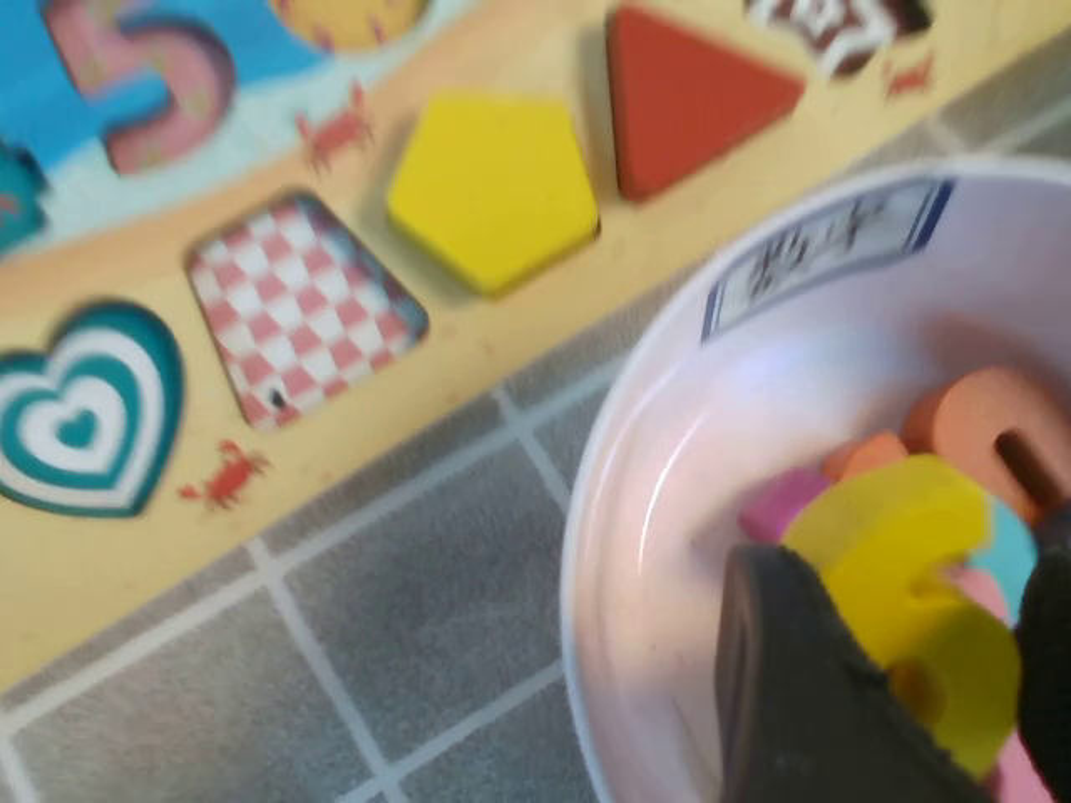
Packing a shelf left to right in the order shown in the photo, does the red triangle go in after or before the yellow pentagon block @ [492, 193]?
after
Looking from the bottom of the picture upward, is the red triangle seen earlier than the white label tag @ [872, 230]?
no
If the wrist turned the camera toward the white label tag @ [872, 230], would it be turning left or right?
right
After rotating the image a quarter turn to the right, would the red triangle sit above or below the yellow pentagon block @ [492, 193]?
below
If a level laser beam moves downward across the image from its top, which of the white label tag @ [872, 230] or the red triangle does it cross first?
the red triangle
